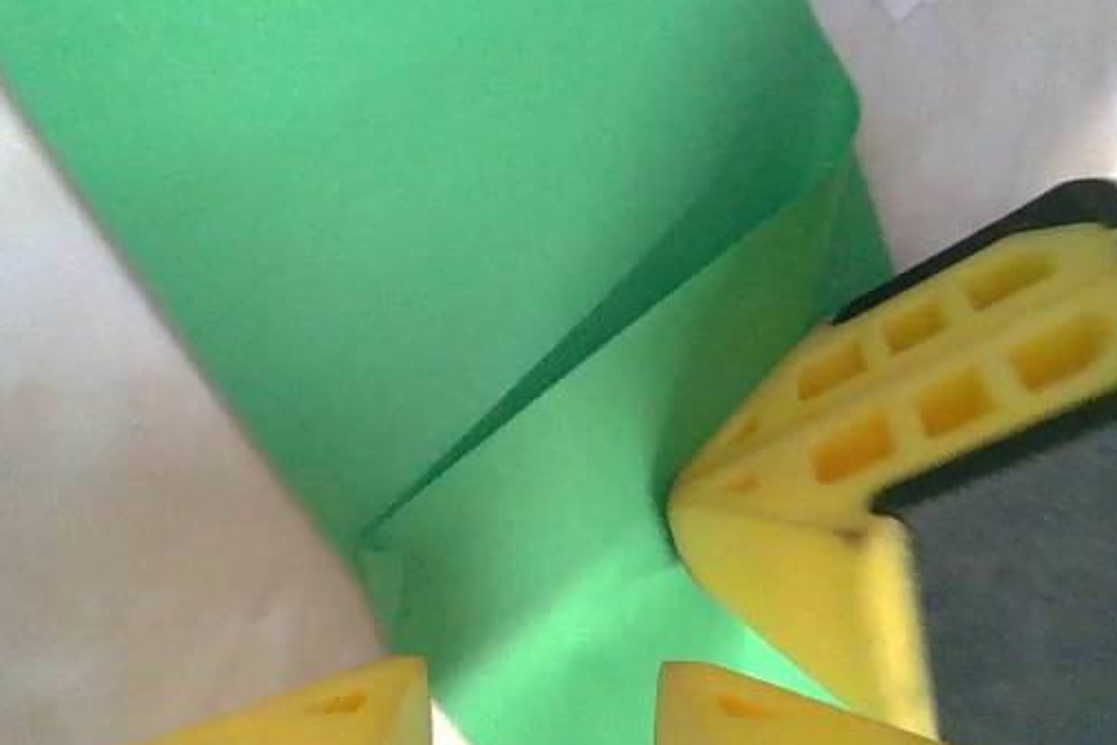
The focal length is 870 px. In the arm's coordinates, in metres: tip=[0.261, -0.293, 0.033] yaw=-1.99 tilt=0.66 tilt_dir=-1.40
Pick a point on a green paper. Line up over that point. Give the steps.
Green paper: pixel (543, 594)
Going straight down, the gripper lands at: (466, 646)
Gap right in the picture ≈ 0.011 m
Gap up in the picture ≈ 0.005 m
Picture right, in the arm's axes = (cos(yaw), sin(yaw)) = (cos(-1.99), sin(-1.99)) = (-0.407, -0.913)
Picture up, in the arm's axes = (-sin(yaw), cos(yaw)) = (0.913, -0.407)
Move = gap right × picture right + gap up × picture up = 0.011 × (-0.407, -0.913) + 0.005 × (0.913, -0.407) = (0.000, -0.012) m
New position = tip + move = (0.261, -0.293) + (0.000, -0.012) = (0.261, -0.305) m
Length of the move = √(0.000² + (-0.012)²) = 0.012 m
Already lined up (within 0.02 m)? 0.012 < 0.02, so yes
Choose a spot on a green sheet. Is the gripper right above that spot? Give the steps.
Green sheet: pixel (410, 120)
Going straight down, the gripper lands at: (466, 646)
Gap right in the picture ≈ -0.007 m
Gap up in the picture ≈ 0.063 m
Picture right, in the arm's axes = (cos(yaw), sin(yaw)) = (cos(-1.99), sin(-1.99)) = (-0.407, -0.913)
Picture up, in the arm's axes = (-sin(yaw), cos(yaw)) = (0.913, -0.407)
Move = gap right × picture right + gap up × picture up = -0.007 × (-0.407, -0.913) + 0.063 × (0.913, -0.407) = (0.060, -0.019) m
New position = tip + move = (0.261, -0.293) + (0.060, -0.019) = (0.321, -0.312) m
Length of the move = √(0.060² + (-0.019)²) = 0.063 m
Lined up (within 0.02 m)? 0.063 ≥ 0.02, so no
